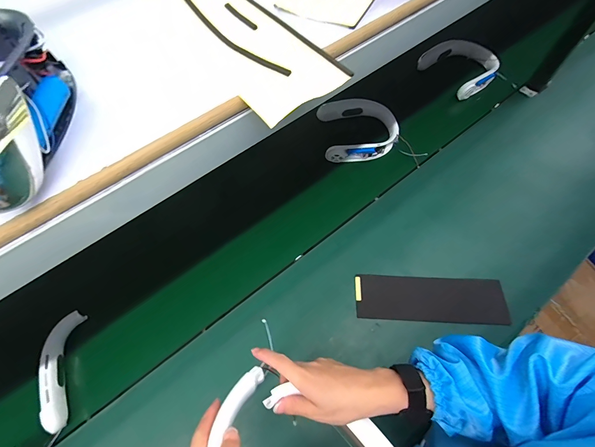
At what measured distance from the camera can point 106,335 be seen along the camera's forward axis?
69.5cm

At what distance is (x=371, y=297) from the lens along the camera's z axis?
80.9cm

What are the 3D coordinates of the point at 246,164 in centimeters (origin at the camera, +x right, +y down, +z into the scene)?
(-14.3, -16.6, 82.6)

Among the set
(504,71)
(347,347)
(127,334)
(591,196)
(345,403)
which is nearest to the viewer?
(345,403)

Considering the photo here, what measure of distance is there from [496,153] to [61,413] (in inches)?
62.52

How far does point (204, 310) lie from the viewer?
0.838 metres

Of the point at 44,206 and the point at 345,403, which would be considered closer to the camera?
the point at 44,206

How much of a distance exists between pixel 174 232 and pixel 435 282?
69.8cm

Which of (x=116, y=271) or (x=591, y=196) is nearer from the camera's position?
(x=116, y=271)

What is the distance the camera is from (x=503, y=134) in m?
1.147

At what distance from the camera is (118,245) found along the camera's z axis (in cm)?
75.5

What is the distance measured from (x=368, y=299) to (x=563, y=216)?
0.944 meters

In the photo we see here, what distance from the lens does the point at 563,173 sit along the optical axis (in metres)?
1.096

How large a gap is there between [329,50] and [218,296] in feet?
2.423

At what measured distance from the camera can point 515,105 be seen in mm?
985

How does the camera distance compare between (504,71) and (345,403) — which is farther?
(504,71)

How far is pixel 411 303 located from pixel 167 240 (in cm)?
67.7

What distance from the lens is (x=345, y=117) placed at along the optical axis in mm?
861

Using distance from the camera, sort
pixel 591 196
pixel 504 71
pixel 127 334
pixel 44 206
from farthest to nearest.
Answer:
pixel 591 196
pixel 504 71
pixel 127 334
pixel 44 206

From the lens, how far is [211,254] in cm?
86.9

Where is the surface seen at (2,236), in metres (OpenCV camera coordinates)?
(-0.203, 0.009, 0.203)

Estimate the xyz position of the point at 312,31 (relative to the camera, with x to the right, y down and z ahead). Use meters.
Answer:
(0.015, -0.186, 0.286)

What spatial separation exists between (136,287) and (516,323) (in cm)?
87.3
